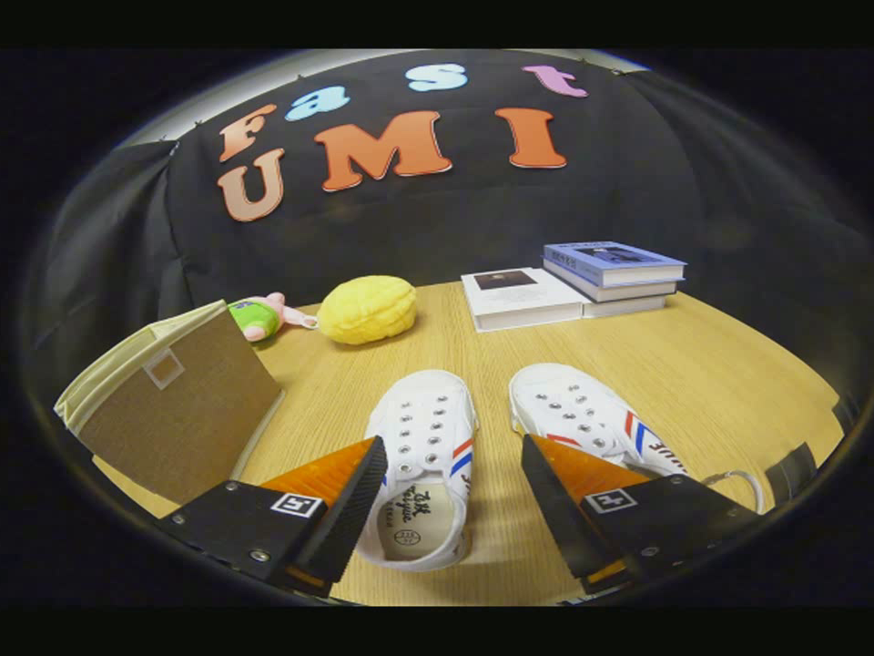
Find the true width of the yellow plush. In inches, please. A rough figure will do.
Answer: 6 inches
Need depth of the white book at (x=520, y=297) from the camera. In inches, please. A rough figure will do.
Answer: 18 inches
